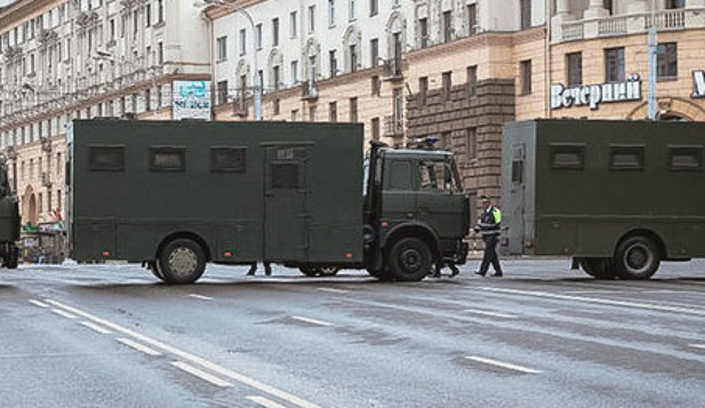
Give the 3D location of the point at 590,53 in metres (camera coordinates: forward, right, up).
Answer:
(64.81, 9.59, 6.05)

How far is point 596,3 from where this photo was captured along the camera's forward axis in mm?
64910

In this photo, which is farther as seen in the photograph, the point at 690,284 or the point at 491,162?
the point at 491,162

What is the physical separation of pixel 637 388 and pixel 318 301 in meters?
12.7

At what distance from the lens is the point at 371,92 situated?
78616 millimetres

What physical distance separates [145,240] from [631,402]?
1991cm

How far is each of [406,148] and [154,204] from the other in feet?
17.9

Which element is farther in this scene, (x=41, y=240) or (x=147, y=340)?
(x=41, y=240)

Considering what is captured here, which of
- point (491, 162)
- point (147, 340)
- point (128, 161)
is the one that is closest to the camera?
point (147, 340)

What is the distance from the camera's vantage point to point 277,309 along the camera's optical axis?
23.9 m

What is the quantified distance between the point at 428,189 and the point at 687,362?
17358mm

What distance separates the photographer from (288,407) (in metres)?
12.2

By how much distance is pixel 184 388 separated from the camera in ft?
44.3

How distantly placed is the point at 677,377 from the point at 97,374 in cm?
524

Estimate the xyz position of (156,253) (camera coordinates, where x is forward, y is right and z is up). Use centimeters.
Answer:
(3151, -387, -97)

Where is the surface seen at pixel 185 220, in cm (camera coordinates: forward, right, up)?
(3145, -328, -32)

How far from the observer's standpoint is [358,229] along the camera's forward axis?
1265 inches

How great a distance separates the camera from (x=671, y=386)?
44.5ft

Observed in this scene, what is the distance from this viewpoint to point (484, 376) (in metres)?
14.5

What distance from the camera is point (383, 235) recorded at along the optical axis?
32.7 meters

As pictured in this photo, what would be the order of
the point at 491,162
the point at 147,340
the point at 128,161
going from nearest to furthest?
the point at 147,340 → the point at 128,161 → the point at 491,162

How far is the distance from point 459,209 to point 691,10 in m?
32.9

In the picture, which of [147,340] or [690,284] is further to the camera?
[690,284]
